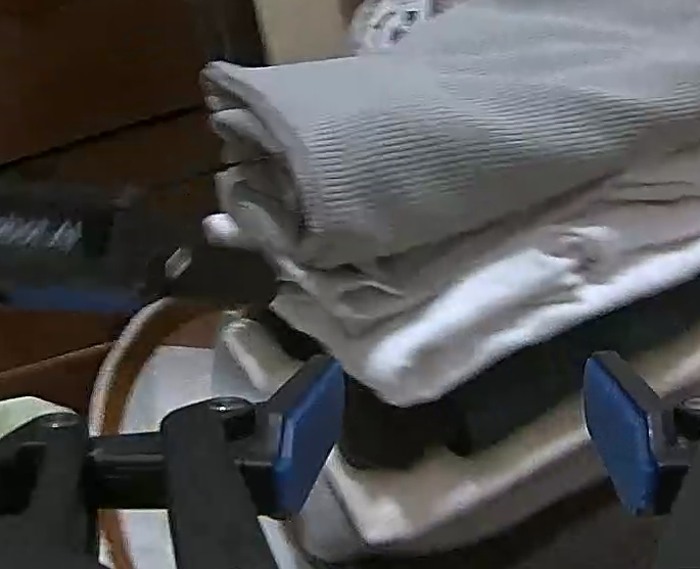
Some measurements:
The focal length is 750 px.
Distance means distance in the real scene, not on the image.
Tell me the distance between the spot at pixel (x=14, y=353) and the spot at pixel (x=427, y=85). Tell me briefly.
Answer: Around 54.1 cm, point to point.
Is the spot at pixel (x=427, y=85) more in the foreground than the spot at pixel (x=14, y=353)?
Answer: Yes.
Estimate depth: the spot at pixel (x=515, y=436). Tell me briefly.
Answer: 30.1 cm, roughly.
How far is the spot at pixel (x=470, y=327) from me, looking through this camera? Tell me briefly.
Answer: I'd say 27.1 cm.
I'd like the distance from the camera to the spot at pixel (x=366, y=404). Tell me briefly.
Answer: Roughly 29.2 cm from the viewpoint.
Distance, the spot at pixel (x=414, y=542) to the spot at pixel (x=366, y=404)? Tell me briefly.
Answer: Roughly 6.7 cm.
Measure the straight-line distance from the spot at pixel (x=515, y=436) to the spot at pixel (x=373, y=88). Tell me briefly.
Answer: About 14.8 cm apart.
